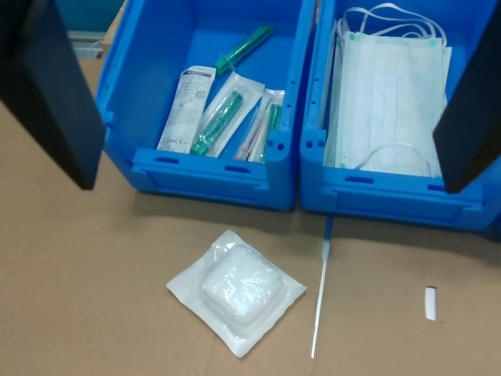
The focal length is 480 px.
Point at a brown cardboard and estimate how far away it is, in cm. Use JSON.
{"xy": [89, 258], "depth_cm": 41.5}
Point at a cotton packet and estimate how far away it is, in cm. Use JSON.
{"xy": [236, 290], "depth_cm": 35.8}
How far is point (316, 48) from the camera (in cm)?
36.0
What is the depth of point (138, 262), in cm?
41.0
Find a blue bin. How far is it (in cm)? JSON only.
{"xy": [164, 37], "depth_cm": 45.4}
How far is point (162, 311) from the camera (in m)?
0.38
